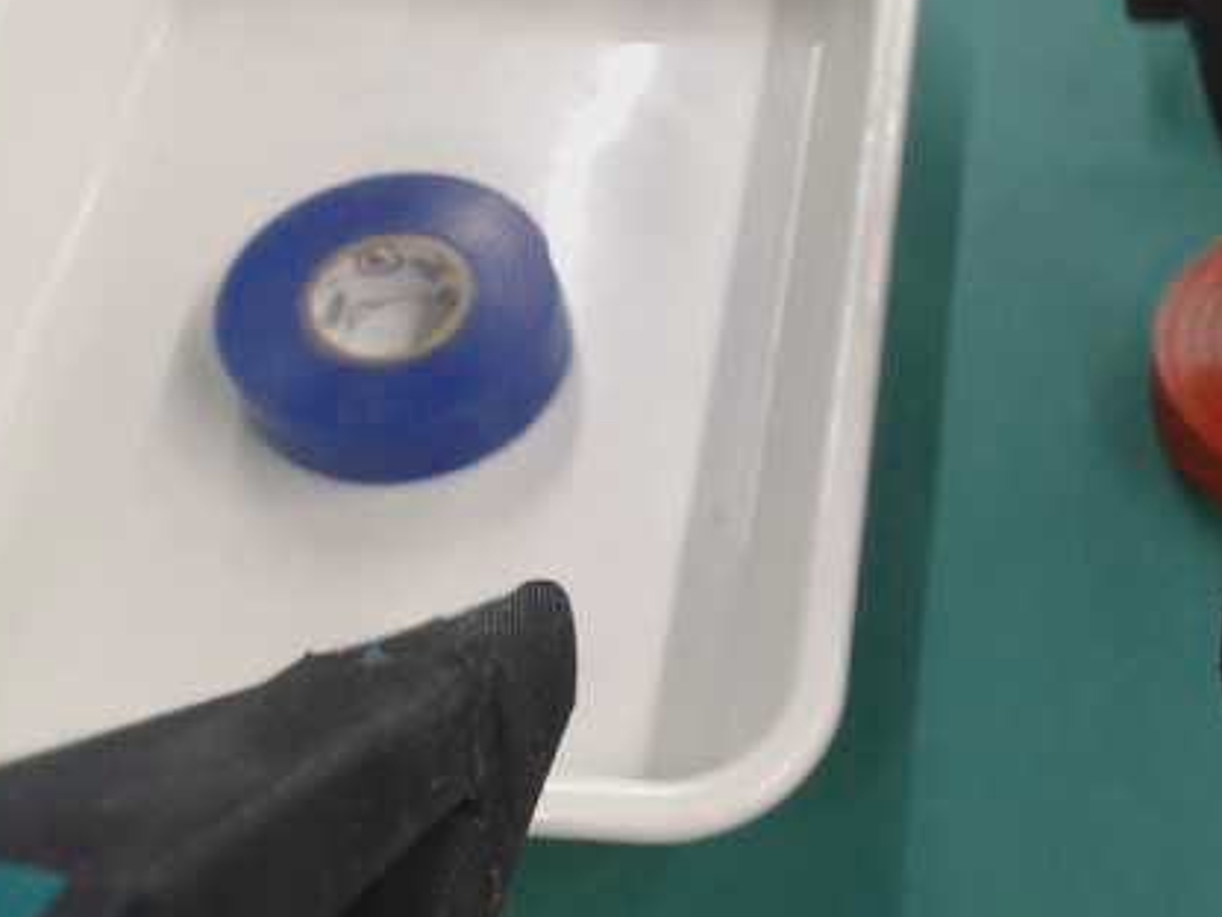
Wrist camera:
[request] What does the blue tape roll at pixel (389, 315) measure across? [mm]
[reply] 72
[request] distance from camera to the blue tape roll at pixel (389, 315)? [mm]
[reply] 423
